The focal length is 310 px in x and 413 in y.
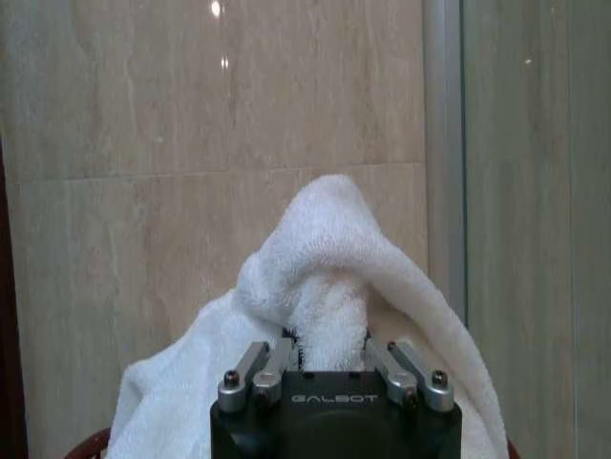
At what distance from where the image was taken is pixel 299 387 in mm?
132

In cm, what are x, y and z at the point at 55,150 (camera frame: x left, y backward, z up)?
(28.5, -34.2, 7.0)

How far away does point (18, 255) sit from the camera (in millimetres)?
339

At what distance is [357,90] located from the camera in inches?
15.52

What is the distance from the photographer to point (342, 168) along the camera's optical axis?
1.292 ft

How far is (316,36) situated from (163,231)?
0.846 feet

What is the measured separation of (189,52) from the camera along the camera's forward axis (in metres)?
0.360

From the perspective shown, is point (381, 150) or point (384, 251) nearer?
point (384, 251)

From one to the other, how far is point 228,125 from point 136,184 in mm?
117

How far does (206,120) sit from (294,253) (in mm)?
247

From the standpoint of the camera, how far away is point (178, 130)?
1.183ft

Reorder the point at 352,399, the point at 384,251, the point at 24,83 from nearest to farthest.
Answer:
1. the point at 352,399
2. the point at 384,251
3. the point at 24,83

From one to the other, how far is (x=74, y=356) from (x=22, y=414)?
0.230 ft

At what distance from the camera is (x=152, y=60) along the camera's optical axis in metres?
0.354

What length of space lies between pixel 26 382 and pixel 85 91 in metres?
0.255

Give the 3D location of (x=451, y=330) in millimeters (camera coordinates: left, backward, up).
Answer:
(-81, -174, -41)

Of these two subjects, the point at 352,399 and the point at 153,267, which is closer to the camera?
the point at 352,399

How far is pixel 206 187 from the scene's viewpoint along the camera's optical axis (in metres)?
0.367

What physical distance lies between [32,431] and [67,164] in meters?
0.230

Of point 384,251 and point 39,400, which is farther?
point 39,400

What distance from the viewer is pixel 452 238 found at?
1.239 feet

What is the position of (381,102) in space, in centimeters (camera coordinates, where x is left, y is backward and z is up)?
(-9.4, -40.0, 12.8)

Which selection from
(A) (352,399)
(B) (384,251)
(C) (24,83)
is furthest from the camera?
(C) (24,83)
